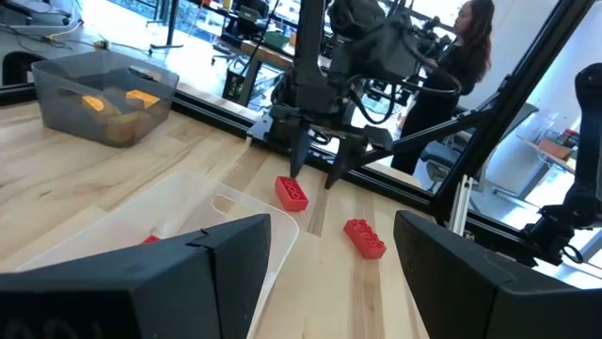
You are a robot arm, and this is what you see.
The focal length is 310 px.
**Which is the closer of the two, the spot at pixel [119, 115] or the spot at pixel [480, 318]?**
the spot at pixel [480, 318]

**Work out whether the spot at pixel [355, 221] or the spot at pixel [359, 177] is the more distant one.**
the spot at pixel [359, 177]

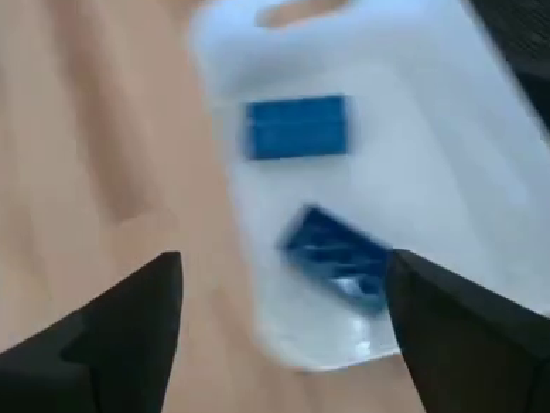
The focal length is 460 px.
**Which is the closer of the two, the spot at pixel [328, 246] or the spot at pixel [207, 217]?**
the spot at pixel [328, 246]

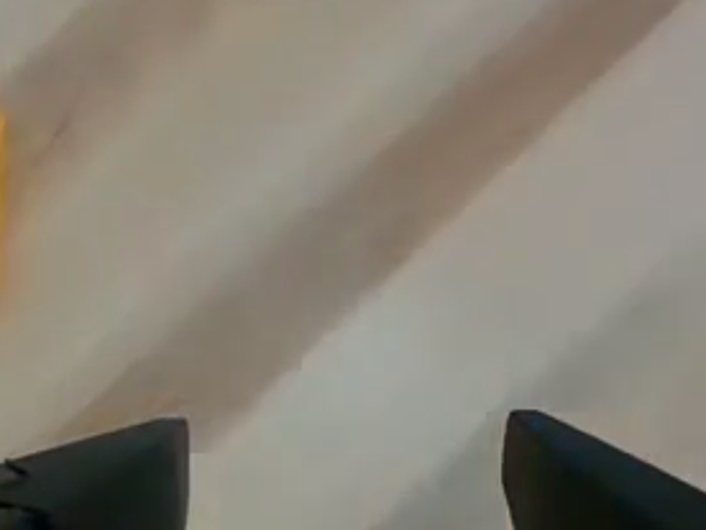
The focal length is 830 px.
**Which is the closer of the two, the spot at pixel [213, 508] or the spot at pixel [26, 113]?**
the spot at pixel [213, 508]

